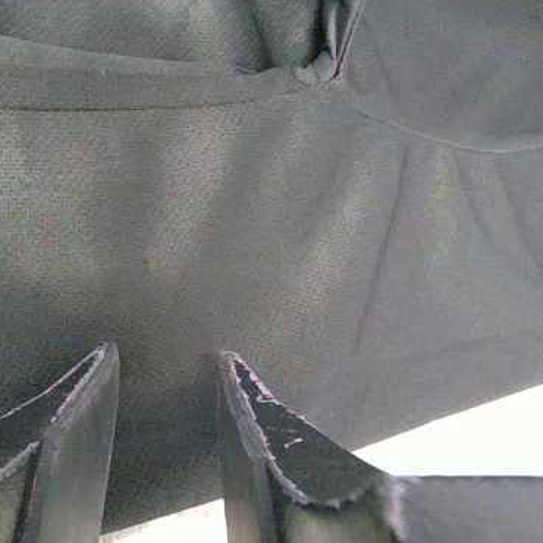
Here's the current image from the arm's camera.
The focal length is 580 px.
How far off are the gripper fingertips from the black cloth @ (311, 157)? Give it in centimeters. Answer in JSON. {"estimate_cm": 8.9}
